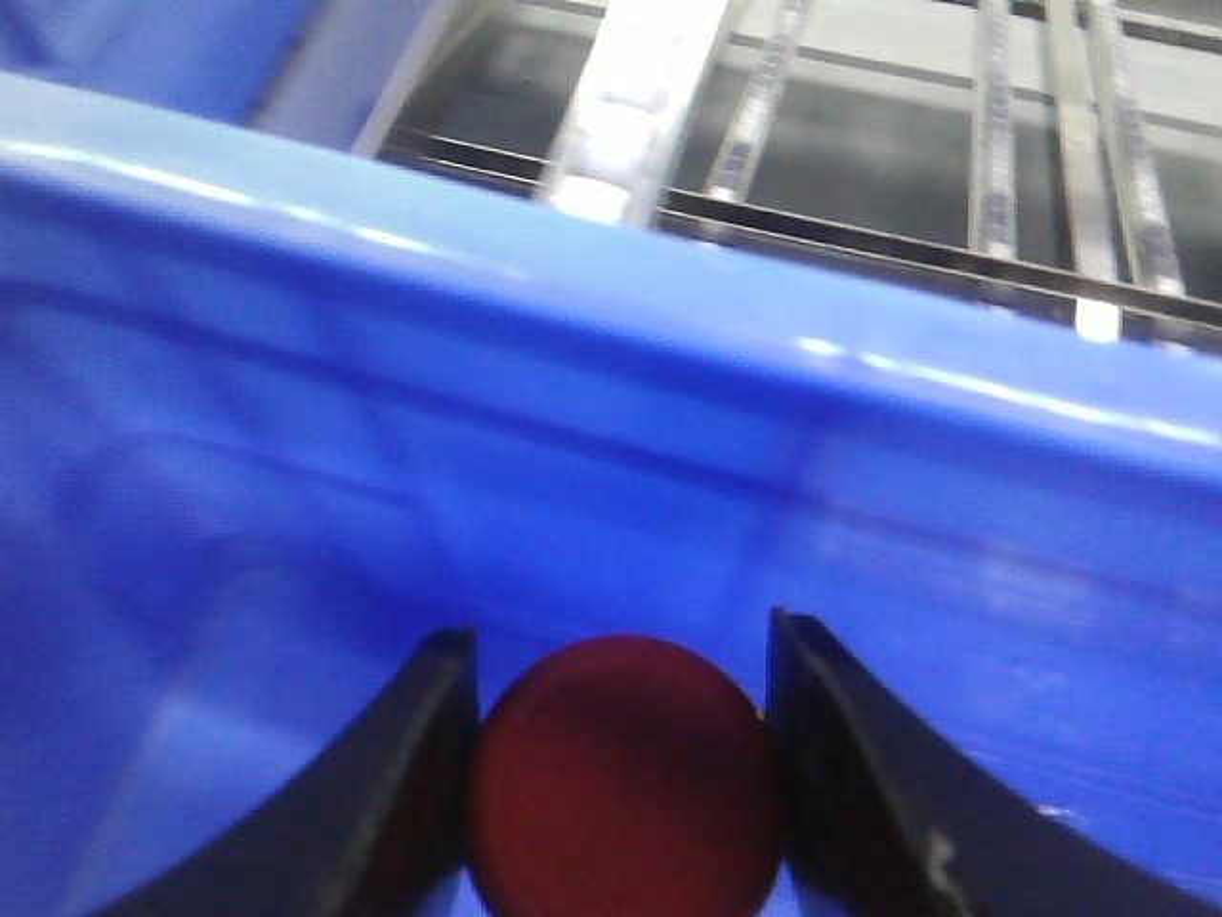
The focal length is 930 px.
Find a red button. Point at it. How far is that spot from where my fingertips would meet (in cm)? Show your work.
Where the fingertips would meet: pixel (624, 692), depth ≈ 11.7 cm
Red button: pixel (625, 778), depth ≈ 9.9 cm
Forward = object depth − fingertip depth = 9.9 − 11.7 = -1.8 cm
Right of the fingertips ≈ 0.0 cm
Down from the fingertips ≈ 0.4 cm
Distance = √(forward² + right² + down²) = √((-1.8)² + 0.0² + 0.4²) = 1.8 cm
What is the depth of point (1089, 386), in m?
0.092
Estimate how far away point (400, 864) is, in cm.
8.0
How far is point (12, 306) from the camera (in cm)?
13.9
